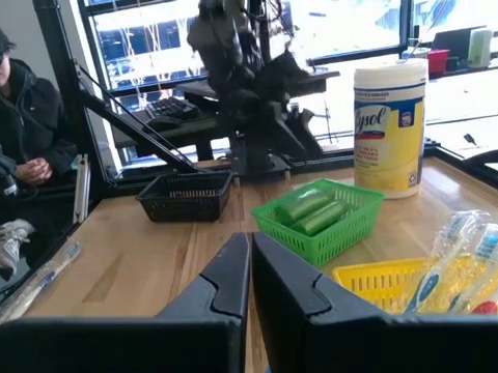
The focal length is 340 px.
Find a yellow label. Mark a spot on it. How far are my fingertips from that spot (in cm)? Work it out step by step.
Where the fingertips would meet: pixel (254, 245), depth ≈ 10.9 cm
Yellow label: pixel (389, 124), depth ≈ 50.3 cm
Forward = object depth − fingertip depth = 50.3 − 10.9 = 39.4 cm
Right of the fingertips ≈ 23.9 cm
Down from the fingertips ≈ -11.2 cm
Straight-line distance = √(forward² + right² + down²) = √(39.4² + 23.9² + (-11.2)²) = 47.4 cm
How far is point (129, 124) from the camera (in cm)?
69.9
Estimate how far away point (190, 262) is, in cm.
47.0
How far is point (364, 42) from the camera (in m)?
3.308
